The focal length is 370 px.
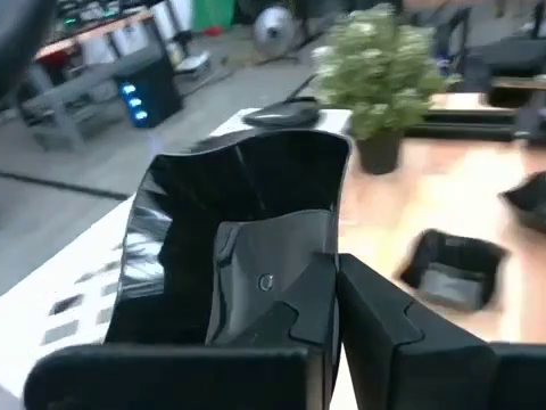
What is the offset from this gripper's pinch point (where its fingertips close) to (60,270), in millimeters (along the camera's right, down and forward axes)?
(-180, 30, 184)

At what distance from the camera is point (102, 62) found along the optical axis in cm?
349.0

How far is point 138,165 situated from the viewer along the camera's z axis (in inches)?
107.45

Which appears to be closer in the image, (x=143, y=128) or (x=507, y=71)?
(x=507, y=71)

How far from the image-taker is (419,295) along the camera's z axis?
0.345 m

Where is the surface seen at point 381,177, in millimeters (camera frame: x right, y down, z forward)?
(162, -41, 538)

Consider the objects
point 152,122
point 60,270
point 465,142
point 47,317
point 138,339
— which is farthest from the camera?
point 152,122

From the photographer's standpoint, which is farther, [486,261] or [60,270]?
[486,261]

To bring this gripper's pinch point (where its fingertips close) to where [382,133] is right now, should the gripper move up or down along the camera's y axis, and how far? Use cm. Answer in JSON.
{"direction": "up", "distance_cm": 11.6}

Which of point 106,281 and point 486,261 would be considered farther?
point 486,261

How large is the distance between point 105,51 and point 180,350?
4024 millimetres

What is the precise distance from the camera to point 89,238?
318 millimetres

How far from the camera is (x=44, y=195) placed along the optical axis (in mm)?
2638

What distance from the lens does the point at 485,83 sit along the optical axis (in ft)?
0.955

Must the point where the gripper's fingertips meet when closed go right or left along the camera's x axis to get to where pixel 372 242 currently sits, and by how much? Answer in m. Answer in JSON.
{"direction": "right", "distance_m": 0.101}

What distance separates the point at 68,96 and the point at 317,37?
2.625 metres

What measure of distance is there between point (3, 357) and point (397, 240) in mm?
367

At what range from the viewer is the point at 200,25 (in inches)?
191.86

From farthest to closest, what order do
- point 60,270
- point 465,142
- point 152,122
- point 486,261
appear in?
point 152,122 → point 465,142 → point 486,261 → point 60,270

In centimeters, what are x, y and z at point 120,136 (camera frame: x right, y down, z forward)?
(-131.2, -59.4, 329.3)

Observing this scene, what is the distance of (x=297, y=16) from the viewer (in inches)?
153.72

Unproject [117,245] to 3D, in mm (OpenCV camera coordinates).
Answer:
(-122, 32, 301)

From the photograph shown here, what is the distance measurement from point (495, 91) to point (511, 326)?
204 millimetres

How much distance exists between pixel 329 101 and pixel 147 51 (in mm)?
3454

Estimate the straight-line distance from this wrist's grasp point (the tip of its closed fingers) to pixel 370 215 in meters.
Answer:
0.380

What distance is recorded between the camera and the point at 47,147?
340.0cm

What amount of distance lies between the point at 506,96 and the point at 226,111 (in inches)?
121.13
